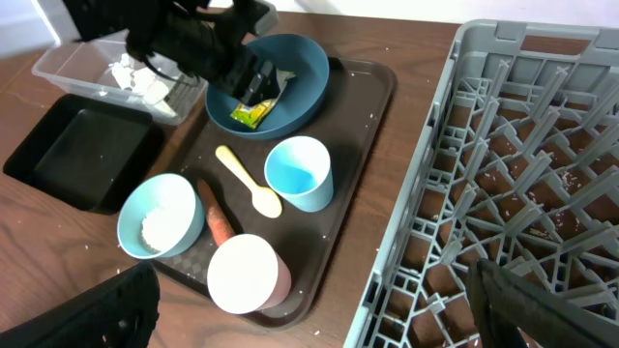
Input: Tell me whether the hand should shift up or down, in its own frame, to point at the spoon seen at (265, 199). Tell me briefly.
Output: You'd move down.
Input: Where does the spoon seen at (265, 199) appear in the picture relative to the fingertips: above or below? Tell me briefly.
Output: The spoon seen at (265, 199) appears above the fingertips in the picture.
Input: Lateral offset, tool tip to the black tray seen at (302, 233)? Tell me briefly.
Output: Looks like 0.7 cm left.
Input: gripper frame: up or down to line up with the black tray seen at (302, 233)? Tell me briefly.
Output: Shift down.
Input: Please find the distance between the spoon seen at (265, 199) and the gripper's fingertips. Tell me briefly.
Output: I'd put it at 34.5 cm.
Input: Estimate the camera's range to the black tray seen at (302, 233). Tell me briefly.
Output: Approximately 40.6 cm.
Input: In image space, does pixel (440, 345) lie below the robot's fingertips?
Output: Yes.
